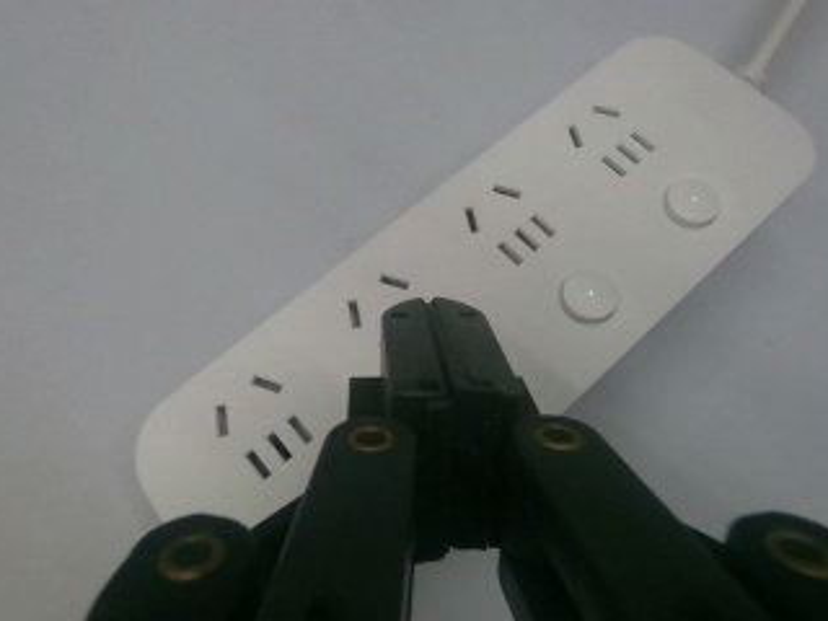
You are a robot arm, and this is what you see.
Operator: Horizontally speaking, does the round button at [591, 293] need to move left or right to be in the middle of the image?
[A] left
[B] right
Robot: A
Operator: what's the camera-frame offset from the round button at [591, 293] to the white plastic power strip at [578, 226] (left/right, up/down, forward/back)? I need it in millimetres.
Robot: left by 0 mm, up by 18 mm, forward by 8 mm
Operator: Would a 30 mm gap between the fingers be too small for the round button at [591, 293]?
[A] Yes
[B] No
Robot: B
